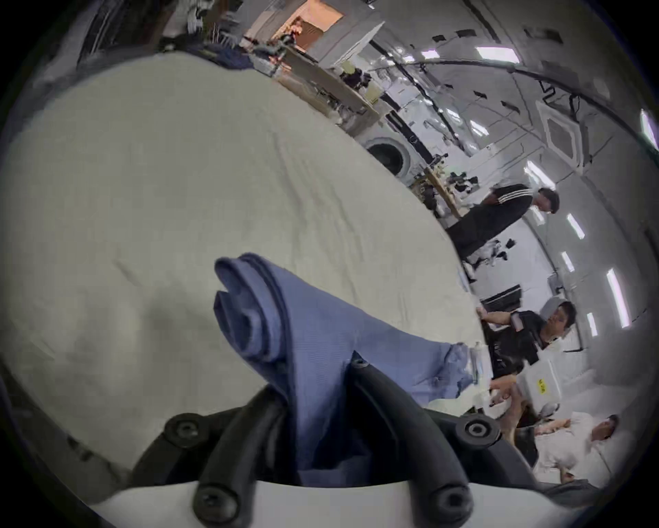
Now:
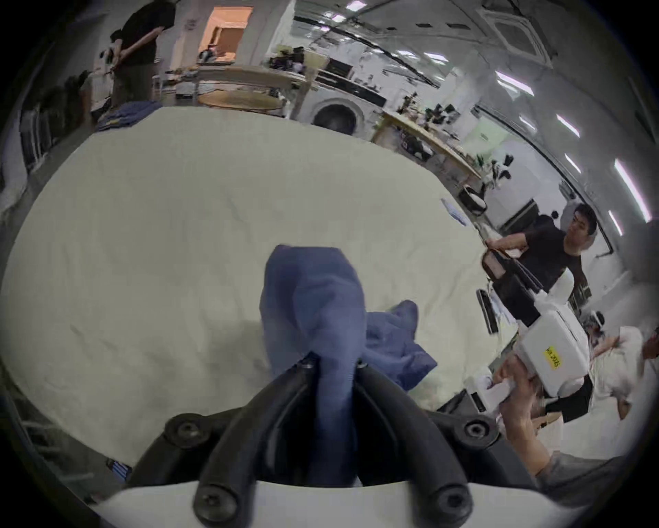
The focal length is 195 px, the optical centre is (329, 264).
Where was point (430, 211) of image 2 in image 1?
[448, 272]
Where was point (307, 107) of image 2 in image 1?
[365, 135]
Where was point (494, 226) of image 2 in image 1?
[478, 298]
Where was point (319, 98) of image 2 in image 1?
[380, 133]
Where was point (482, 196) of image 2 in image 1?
[475, 268]
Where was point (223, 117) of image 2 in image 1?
[314, 116]
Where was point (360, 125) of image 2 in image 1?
[404, 171]
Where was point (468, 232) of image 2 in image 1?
[467, 298]
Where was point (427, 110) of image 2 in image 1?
[452, 174]
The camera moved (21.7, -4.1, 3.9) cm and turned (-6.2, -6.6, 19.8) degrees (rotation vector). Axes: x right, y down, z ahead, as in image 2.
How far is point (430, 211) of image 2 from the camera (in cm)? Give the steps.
Same point in image 1: (448, 272)
Lens distortion: too large to triangulate
Depth by eye ≈ 71.1 cm
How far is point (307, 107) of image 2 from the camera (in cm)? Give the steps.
Same point in image 1: (365, 135)
Lens distortion: too large to triangulate
Depth by eye ≈ 108.4 cm
